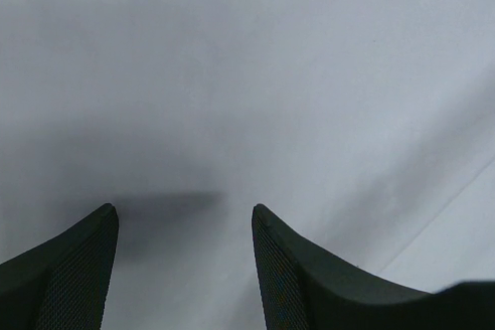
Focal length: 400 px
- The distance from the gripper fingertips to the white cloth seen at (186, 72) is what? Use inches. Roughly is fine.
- Around 2 inches, I'd say.
